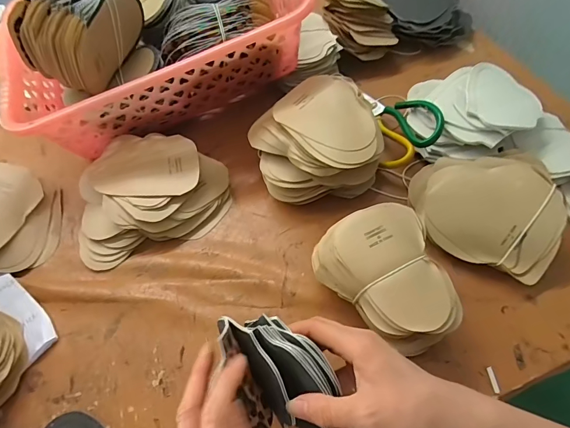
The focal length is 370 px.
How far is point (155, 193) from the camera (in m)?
0.47
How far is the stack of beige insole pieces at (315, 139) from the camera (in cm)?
48.0
